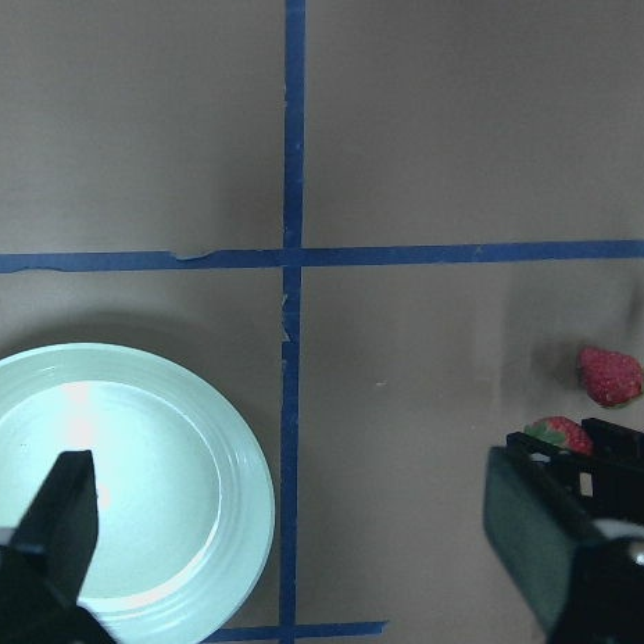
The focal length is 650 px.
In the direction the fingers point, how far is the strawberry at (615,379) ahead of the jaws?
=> ~18.5 cm
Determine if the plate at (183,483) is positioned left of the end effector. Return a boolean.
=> True
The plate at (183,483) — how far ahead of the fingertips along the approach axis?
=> ~18.8 cm
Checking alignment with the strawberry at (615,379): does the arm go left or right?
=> Right
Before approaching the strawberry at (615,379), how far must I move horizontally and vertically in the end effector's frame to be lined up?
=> Right by 18.2 cm and down by 3.7 cm
